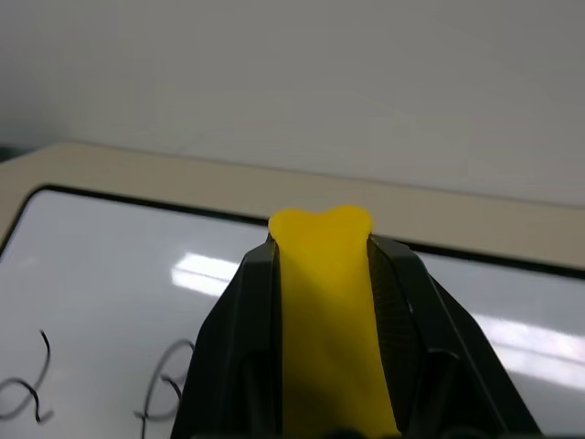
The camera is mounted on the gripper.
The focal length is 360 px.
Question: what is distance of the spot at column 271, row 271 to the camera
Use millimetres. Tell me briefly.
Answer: The z-distance from the camera to the spot at column 271, row 271 is 77 mm.

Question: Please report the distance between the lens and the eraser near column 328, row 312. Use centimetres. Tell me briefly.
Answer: From the viewpoint of this photo, the eraser near column 328, row 312 is 9.0 cm away.

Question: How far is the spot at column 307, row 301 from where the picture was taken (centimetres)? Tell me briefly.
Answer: The spot at column 307, row 301 lies at roughly 9.2 cm from the camera.

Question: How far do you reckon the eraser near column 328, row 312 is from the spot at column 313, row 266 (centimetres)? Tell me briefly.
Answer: Straight-line distance, the eraser near column 328, row 312 to the spot at column 313, row 266: 1.2 cm.

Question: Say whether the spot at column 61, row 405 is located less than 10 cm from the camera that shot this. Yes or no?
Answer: No

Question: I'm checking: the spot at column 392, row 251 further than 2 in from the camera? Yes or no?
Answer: Yes

